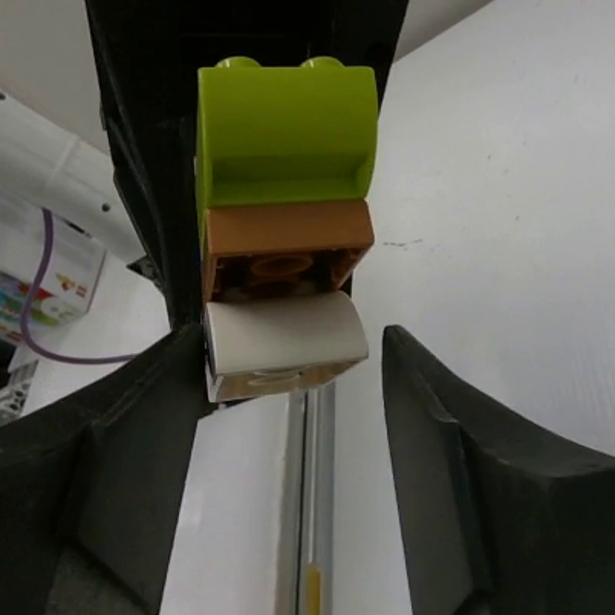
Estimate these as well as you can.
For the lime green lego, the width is three centimetres.
